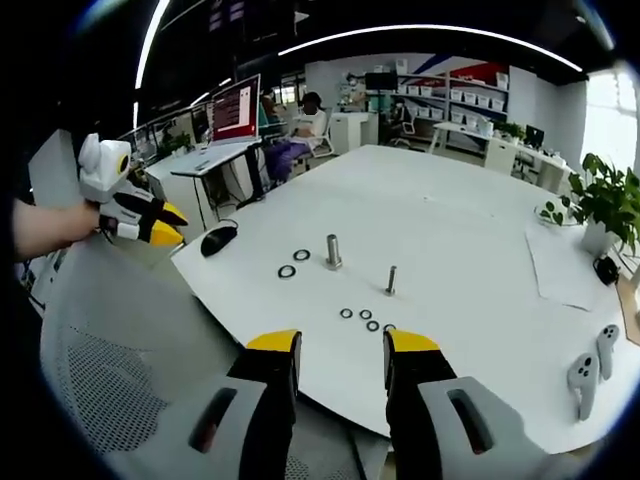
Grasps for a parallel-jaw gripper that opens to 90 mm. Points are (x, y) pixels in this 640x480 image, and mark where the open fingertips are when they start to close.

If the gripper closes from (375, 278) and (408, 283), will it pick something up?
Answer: Yes

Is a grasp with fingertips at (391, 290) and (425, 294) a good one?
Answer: No

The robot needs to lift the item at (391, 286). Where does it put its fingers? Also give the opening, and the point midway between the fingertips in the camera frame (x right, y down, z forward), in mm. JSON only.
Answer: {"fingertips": [[379, 290], [401, 273]], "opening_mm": 50, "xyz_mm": [92, 63, 320]}

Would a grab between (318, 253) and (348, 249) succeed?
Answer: Yes

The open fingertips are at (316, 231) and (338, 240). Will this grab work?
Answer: No

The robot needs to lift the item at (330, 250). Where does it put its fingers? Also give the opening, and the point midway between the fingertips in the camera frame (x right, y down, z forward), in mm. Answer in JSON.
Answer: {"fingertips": [[320, 248], [346, 253]], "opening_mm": 51, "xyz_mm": [1, 17, 378]}

